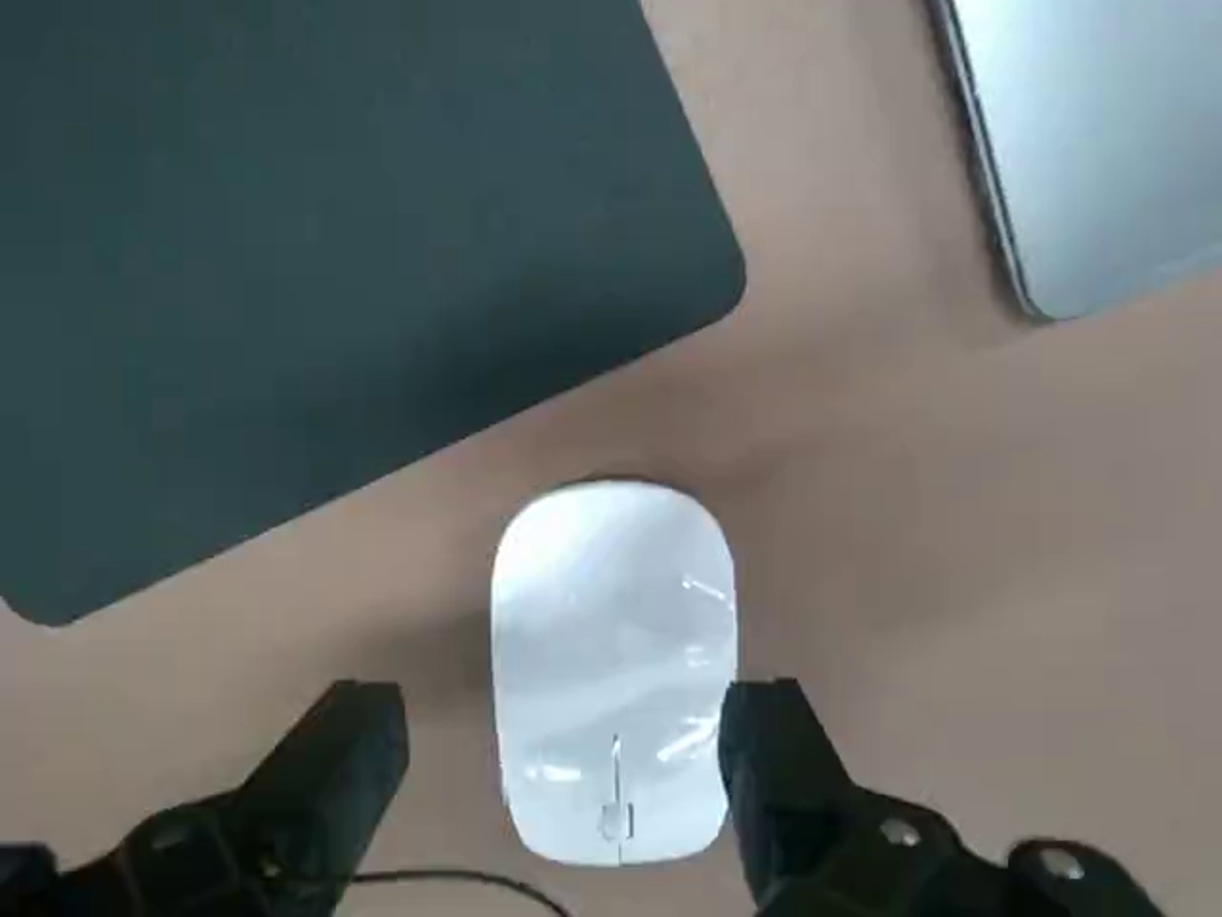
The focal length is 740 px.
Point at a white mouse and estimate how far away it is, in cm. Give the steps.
Position in the image: (613, 574)
Edges: (493, 673), (734, 673)
Size in the image = 734 − 493 = 241 px
True size ≈ 5.9 cm
Distance = focal length × true size / size in the image = 740 × 5.9 / 241 = 18.1 cm
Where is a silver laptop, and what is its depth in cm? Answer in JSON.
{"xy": [1093, 96], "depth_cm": 15.0}
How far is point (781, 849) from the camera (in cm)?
9.9
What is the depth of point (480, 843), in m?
0.21
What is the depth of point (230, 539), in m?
0.19
